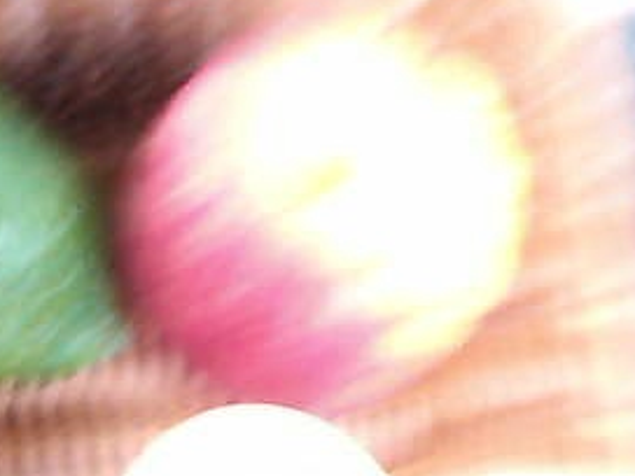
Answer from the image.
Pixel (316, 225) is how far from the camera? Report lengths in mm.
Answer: 192 millimetres
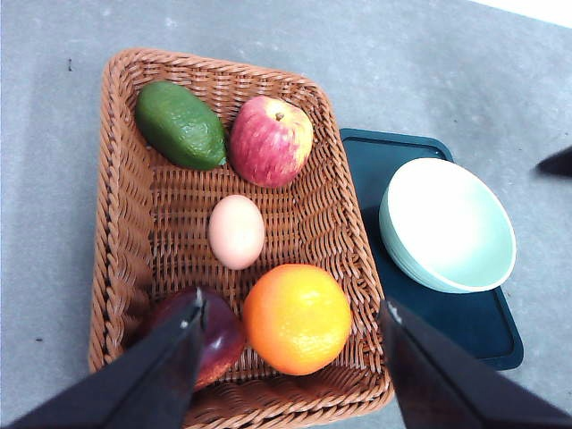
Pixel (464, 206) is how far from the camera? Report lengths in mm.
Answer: 438 millimetres
